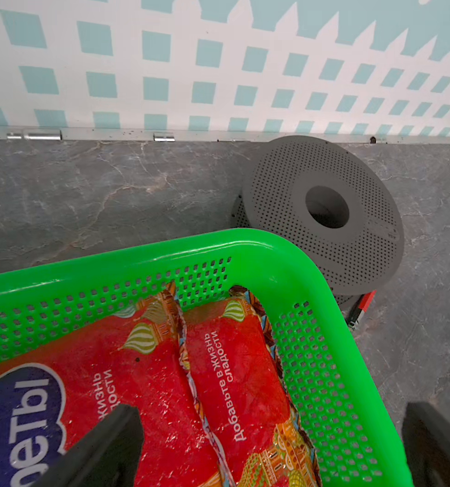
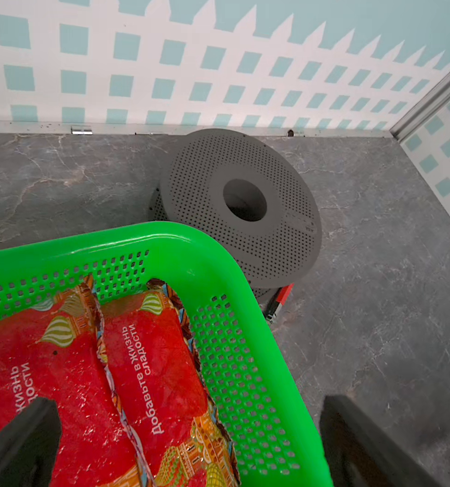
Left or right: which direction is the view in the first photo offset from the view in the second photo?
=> Left.
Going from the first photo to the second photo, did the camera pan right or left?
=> Right.
